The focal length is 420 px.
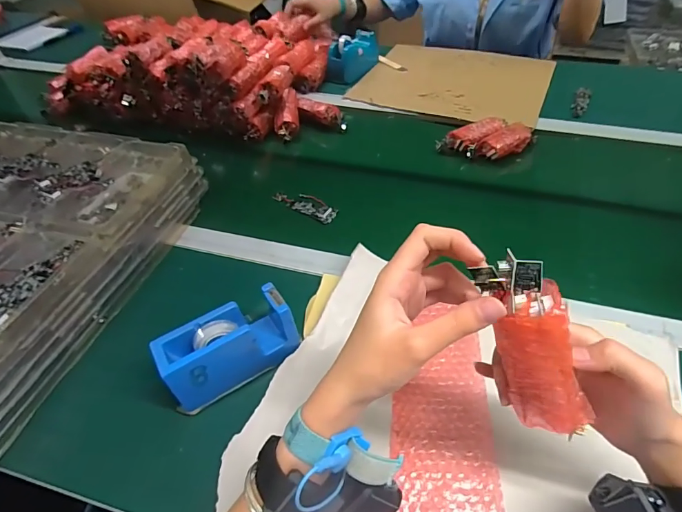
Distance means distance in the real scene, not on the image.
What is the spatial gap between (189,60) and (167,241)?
0.381 meters

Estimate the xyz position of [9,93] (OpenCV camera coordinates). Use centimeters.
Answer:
(-83.0, -41.0, 113.1)

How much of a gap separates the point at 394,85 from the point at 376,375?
31.58 inches

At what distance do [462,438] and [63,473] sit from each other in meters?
0.380

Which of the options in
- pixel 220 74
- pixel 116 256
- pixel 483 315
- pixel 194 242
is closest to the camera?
pixel 483 315

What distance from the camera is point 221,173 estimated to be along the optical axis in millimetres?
914

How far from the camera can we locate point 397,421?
0.395 metres

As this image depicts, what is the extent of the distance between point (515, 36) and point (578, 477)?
3.362ft

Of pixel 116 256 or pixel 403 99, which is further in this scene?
pixel 403 99

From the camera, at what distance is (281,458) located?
10.38 inches

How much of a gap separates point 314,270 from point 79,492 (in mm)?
323

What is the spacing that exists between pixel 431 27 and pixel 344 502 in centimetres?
114.1

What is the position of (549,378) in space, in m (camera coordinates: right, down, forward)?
(0.123, 0.072, 0.235)

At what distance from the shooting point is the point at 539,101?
0.806 m

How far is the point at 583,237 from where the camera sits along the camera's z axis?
649 millimetres

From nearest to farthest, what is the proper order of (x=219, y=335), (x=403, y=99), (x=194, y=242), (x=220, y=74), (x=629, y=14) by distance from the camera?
(x=219, y=335) → (x=194, y=242) → (x=220, y=74) → (x=403, y=99) → (x=629, y=14)

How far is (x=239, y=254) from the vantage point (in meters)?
0.591

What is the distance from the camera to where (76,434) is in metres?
0.451

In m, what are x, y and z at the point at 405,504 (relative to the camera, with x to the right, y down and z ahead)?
(0.055, 0.207, 0.344)

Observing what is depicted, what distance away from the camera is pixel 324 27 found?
1.049 metres

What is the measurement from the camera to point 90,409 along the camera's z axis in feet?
1.535

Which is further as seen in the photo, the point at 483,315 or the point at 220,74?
the point at 220,74
